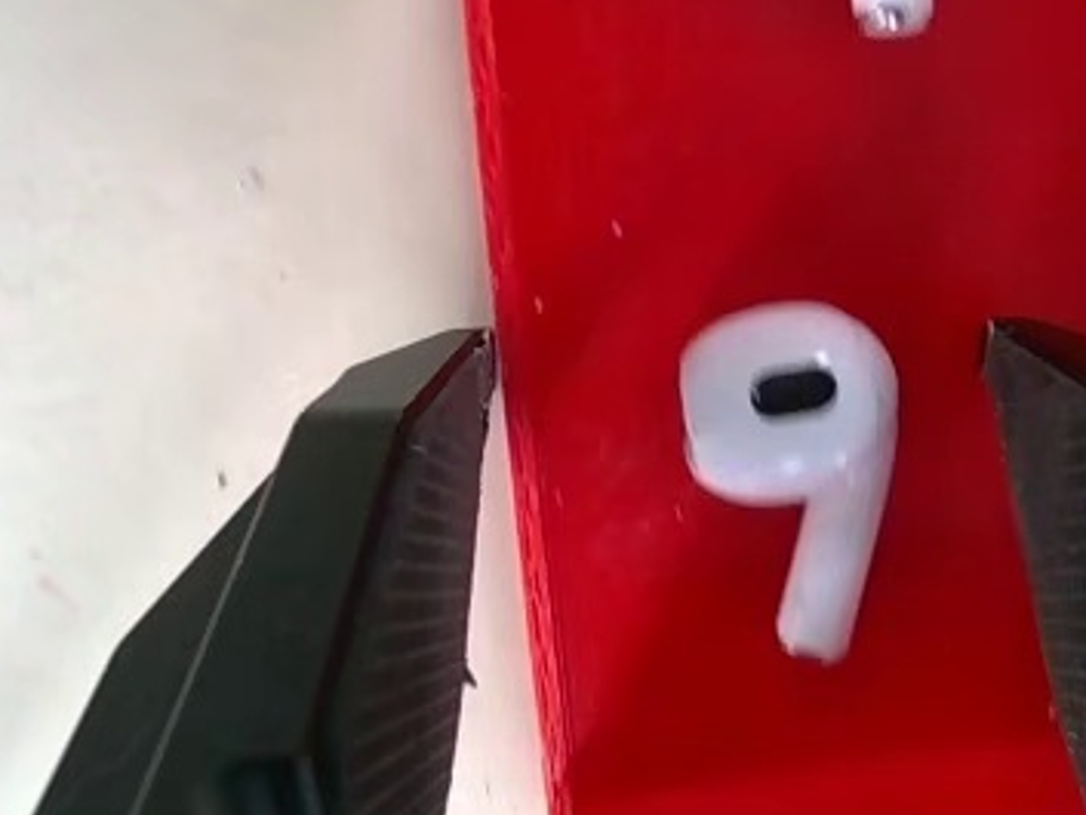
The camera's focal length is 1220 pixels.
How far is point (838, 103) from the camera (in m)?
0.112
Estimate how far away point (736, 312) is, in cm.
11.5
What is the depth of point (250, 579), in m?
0.066
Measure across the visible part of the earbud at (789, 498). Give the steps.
True size ≈ 3.3 cm
Edges: (789, 302), (789, 653)
Apparent size = 653 − 302 = 351 px
